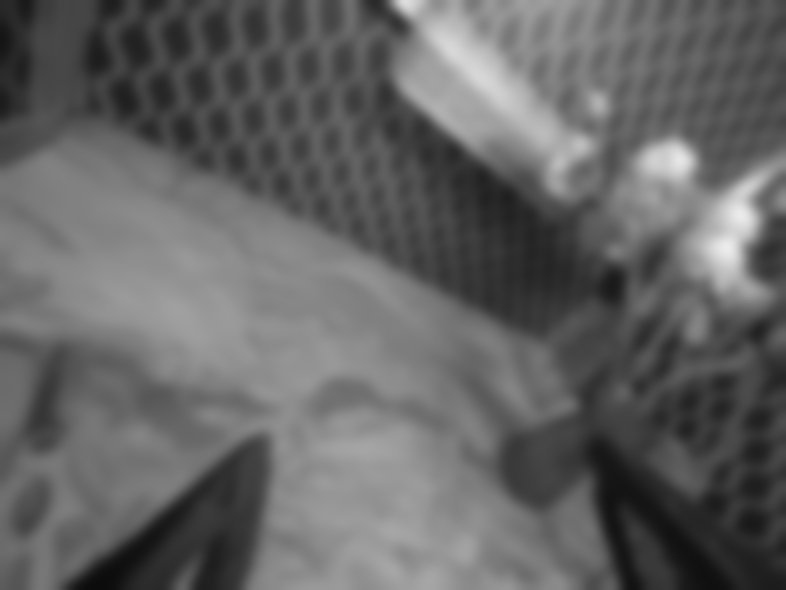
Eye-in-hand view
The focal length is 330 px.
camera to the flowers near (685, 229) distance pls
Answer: approx. 39.5 centimeters
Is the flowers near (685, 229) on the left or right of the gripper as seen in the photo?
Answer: right
